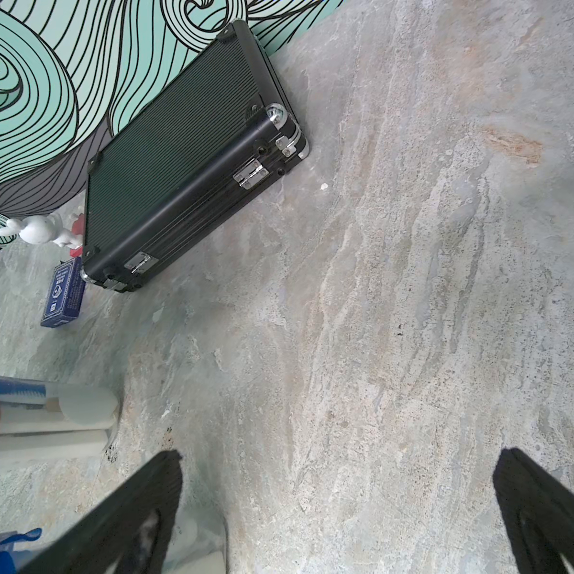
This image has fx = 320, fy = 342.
In this wrist-cam shot, is the black ribbed briefcase located at <182, 153> right of the fingers? Yes or no? No
With 500 mm more along my pointing direction, would I still be short of the black ribbed briefcase located at <182, 153>? Yes or no? No
